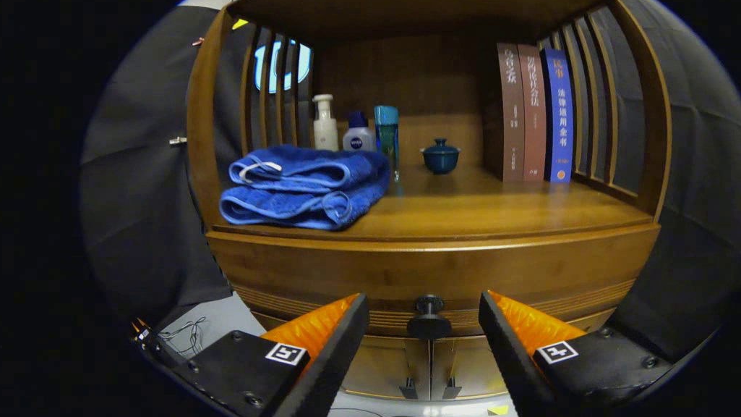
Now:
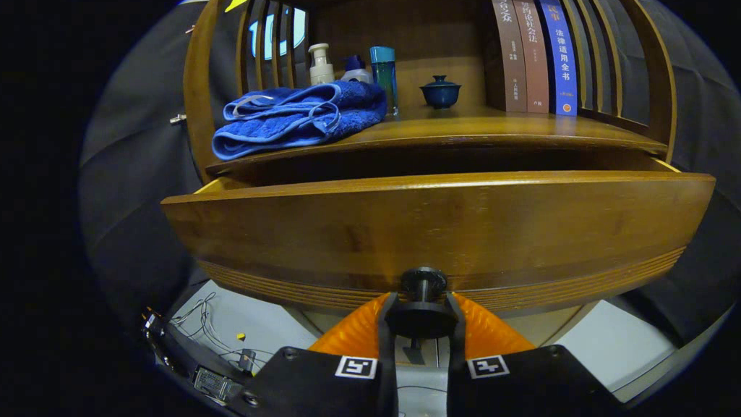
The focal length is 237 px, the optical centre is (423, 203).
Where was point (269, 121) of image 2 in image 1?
[279, 196]
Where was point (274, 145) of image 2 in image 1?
[285, 222]
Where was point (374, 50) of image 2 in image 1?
[378, 110]
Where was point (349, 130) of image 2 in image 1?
[358, 216]
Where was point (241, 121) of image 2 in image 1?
[249, 187]
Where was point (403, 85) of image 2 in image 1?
[404, 143]
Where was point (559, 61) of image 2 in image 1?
[558, 125]
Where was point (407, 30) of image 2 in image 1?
[410, 82]
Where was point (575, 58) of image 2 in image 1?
[574, 117]
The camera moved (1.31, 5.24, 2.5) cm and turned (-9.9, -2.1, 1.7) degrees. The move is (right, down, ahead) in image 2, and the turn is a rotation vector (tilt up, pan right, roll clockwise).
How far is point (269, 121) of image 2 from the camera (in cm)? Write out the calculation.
Match in image 1: (279, 196)
Lens distortion: too large to triangulate
Depth by eye ≈ 18.2 cm
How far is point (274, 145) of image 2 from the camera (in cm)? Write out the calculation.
Match in image 1: (285, 222)
Lens distortion: too large to triangulate
Depth by eye ≈ 18.7 cm
